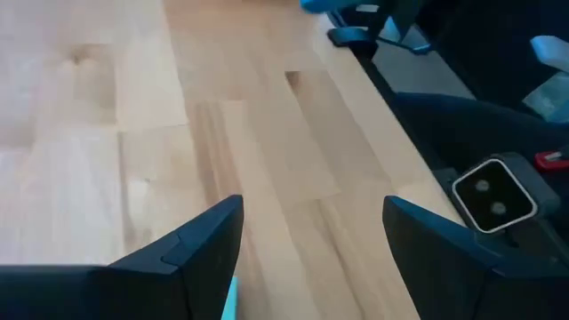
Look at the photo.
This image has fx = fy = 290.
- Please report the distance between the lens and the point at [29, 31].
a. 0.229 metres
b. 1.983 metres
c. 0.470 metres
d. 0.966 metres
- a. 0.229 metres
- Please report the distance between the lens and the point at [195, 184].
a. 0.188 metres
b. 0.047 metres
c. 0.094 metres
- a. 0.188 metres
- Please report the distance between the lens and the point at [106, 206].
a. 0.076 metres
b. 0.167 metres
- b. 0.167 metres
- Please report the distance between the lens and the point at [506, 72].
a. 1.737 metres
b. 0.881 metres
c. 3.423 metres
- a. 1.737 metres
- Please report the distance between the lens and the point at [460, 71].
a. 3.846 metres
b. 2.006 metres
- b. 2.006 metres
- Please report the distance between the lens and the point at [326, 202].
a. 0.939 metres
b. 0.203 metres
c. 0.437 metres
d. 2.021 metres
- b. 0.203 metres
